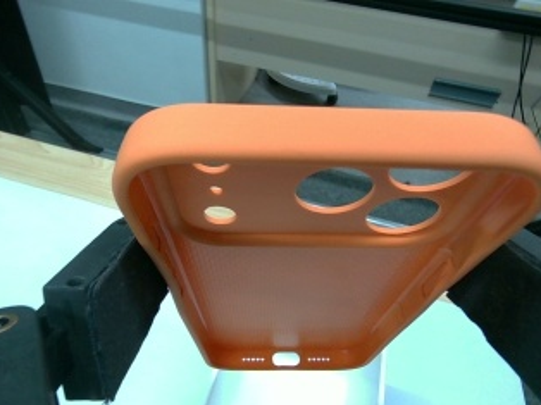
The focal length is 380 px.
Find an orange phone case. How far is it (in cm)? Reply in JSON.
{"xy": [323, 250], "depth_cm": 8.6}
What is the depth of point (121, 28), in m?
1.38
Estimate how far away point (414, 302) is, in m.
0.10
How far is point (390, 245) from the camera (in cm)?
8.4
